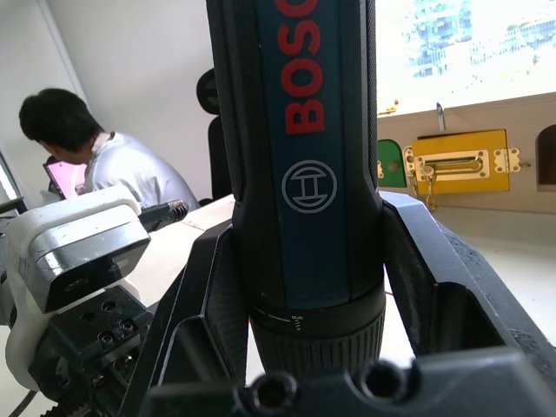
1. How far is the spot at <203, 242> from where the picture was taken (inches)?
Close to 3.1 in.
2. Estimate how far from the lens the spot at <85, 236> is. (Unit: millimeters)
I'd estimate 125 mm.
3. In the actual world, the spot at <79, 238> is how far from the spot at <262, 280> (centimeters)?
Straight line: 8.2 cm.
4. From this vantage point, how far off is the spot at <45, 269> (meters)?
Close to 0.115 m.
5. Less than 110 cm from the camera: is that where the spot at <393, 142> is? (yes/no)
Yes
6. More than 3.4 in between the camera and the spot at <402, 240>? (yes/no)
No
